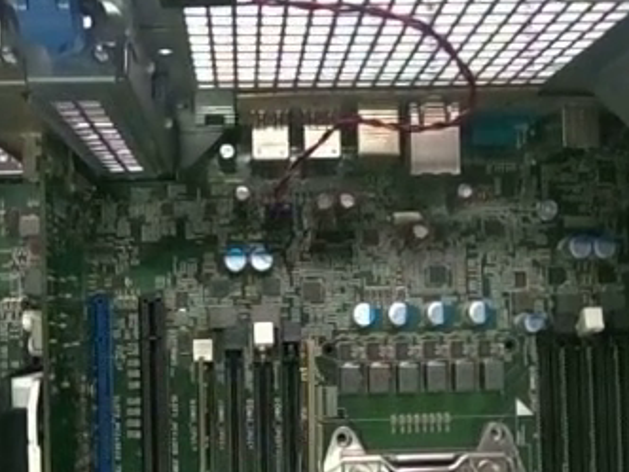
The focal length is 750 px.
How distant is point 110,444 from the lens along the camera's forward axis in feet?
0.848

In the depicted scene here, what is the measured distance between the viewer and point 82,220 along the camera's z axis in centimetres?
23.7

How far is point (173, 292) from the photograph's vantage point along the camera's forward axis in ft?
0.884

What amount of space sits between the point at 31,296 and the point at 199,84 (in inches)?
3.26

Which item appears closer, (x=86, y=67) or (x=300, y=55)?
(x=86, y=67)

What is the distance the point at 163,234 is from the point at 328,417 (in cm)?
9.0

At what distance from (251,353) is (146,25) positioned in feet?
0.406

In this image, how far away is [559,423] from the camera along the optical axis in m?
0.273

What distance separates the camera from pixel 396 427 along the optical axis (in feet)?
0.887

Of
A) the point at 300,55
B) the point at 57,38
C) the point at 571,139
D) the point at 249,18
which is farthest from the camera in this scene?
the point at 571,139

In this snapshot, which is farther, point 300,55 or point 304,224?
point 304,224

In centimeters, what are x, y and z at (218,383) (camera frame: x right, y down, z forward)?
(-3.4, 5.3, 26.3)

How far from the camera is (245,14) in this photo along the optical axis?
0.602 feet

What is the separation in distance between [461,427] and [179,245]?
0.401ft

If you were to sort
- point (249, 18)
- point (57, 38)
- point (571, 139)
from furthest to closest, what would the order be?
point (571, 139) > point (249, 18) > point (57, 38)

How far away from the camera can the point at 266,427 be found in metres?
0.264

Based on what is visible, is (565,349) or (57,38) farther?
(565,349)

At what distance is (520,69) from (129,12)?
0.402 ft

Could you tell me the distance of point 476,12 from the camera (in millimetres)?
191

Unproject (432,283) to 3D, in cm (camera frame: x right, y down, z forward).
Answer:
(4.3, 1.8, 27.8)

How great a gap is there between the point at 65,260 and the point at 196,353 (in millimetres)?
58

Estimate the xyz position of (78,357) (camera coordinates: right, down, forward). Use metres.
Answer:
(-0.072, 0.037, 0.223)

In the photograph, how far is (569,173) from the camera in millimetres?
288
